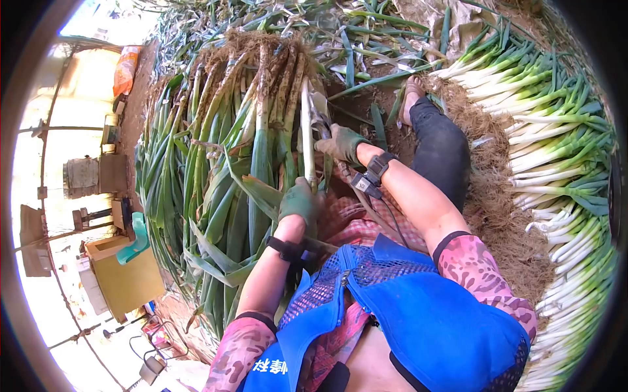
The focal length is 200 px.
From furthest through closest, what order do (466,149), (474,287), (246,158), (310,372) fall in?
1. (246,158)
2. (466,149)
3. (474,287)
4. (310,372)

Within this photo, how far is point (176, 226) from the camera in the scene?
0.65 metres

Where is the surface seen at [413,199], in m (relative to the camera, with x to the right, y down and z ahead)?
(0.169, -0.003, 0.329)

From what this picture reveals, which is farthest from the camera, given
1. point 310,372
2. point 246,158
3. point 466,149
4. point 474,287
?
point 246,158

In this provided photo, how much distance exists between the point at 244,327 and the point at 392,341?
0.19 m

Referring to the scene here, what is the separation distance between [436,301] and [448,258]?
8.4cm

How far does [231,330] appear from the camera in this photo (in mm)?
230

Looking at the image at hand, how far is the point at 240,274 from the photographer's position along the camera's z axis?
1.199ft

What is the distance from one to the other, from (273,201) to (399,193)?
0.869ft

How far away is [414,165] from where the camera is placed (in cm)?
42.5

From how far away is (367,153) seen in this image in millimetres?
379

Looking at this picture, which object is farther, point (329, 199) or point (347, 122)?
point (347, 122)

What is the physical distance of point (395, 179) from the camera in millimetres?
346

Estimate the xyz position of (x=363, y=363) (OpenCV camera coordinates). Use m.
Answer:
(0.046, 0.163, 0.149)

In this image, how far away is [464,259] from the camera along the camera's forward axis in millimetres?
203

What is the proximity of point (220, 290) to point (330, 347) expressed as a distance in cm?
39.4

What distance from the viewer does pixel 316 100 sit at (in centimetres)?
55.7

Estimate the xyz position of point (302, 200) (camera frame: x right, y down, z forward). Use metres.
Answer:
(-0.030, -0.001, 0.389)

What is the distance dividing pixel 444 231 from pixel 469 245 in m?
0.07

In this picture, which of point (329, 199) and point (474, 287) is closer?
point (474, 287)

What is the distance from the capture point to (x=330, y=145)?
0.42 m

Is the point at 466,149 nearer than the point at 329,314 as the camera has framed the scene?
No

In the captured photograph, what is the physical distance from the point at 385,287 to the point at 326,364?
11.2cm
